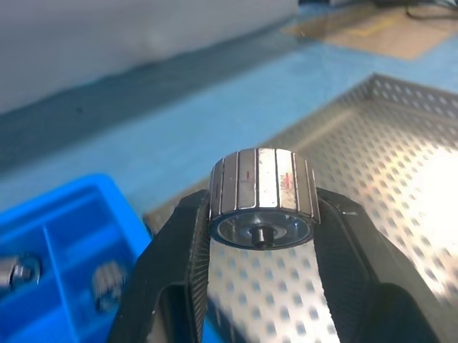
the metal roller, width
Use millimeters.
roughly 36 millimetres

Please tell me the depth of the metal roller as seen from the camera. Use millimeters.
It's about 87 millimetres away.

